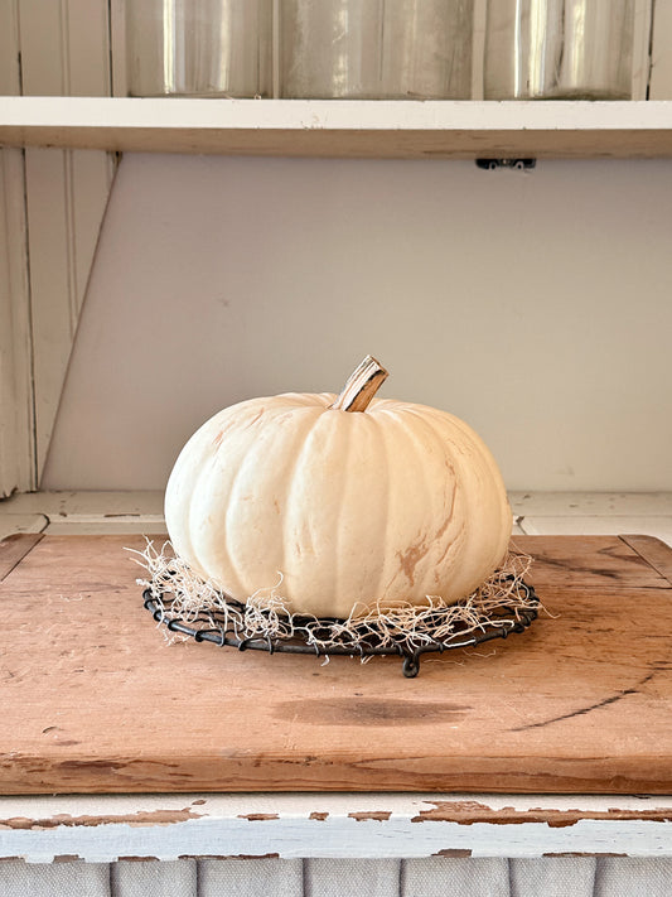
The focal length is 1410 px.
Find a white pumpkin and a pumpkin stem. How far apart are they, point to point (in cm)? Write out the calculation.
White pumpkin: pixel (339, 501), depth ≈ 98.4 cm
Pumpkin stem: pixel (361, 386), depth ≈ 104.5 cm
Gap in the image plane ≈ 8.4 cm
Depth gap = 104.5 - 98.4 = 6.1 cm
Straight-line distance = √(gap in the image plane² + depth gap²) = √(8.4² + 6.1²) = 10.4 cm
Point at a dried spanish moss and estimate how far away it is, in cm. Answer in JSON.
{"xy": [338, 632], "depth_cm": 99.6}
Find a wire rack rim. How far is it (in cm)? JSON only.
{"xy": [351, 650], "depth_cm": 98.2}
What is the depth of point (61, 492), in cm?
152.8
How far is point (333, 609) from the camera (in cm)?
100.8
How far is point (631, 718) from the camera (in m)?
0.91
